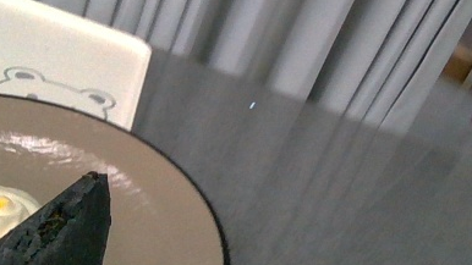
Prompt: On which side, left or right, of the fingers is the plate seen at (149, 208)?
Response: left

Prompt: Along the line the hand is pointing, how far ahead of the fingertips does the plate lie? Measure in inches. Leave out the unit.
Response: 5.7

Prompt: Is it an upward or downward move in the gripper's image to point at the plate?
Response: down

